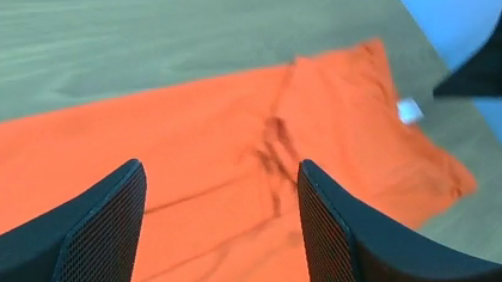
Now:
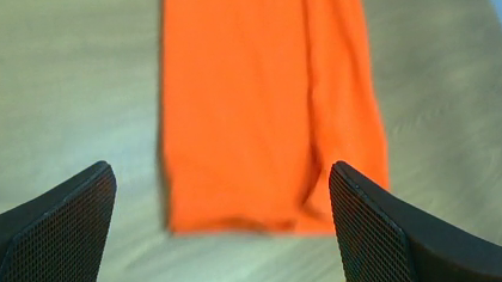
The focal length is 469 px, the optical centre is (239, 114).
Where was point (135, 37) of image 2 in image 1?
hidden
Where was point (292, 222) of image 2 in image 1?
out of view
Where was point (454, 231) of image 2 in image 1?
on the gripper
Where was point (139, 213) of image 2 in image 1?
out of view
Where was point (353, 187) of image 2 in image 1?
on the gripper
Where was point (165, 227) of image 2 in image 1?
out of view
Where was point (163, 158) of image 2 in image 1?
out of view
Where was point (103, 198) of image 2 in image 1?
on the gripper
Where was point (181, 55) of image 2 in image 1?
out of view
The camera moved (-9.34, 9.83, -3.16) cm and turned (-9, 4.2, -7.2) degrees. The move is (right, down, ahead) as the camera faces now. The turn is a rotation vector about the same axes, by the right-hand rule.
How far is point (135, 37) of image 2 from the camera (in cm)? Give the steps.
Same point in image 1: hidden, so can't triangulate
Depth ≈ 34.1 cm
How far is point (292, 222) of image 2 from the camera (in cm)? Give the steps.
Same point in image 1: out of view, so can't triangulate
Depth ≈ 36.9 cm
